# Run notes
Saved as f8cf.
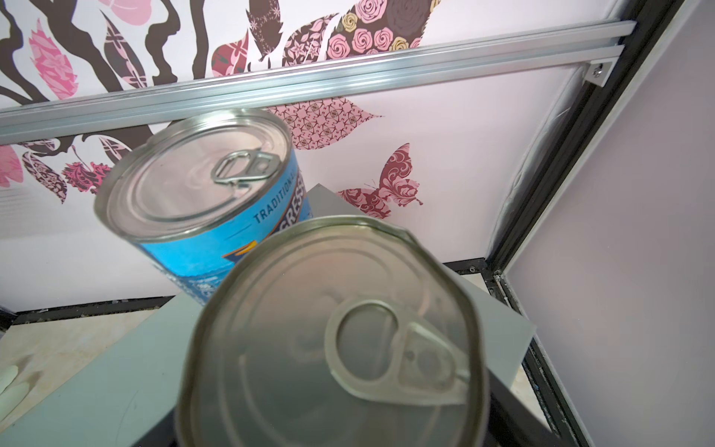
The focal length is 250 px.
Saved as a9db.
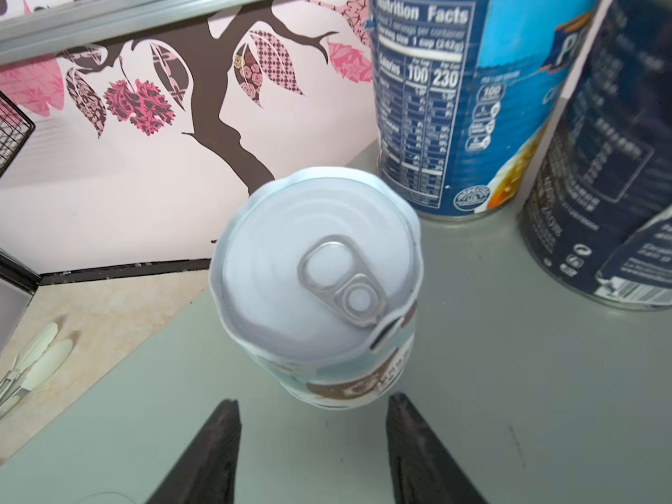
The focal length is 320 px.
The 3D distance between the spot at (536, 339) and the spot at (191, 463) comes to 14.0 cm.
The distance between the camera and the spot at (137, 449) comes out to 14.3 cm.
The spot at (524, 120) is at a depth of 13.0 cm.
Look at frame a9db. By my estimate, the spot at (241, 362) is 15.7 cm from the camera.
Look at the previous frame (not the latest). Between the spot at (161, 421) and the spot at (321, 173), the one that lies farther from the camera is the spot at (321, 173).
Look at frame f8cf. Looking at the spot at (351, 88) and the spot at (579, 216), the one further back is the spot at (579, 216).
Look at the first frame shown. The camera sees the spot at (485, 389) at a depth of 6.6 cm.
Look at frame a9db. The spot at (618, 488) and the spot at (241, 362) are 14.7 cm apart.
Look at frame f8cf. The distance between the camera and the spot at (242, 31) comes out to 27.1 cm.
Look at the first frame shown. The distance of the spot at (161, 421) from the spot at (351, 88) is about 30.0 cm.
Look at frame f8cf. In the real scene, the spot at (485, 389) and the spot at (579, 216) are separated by 44.9 cm, point to point.
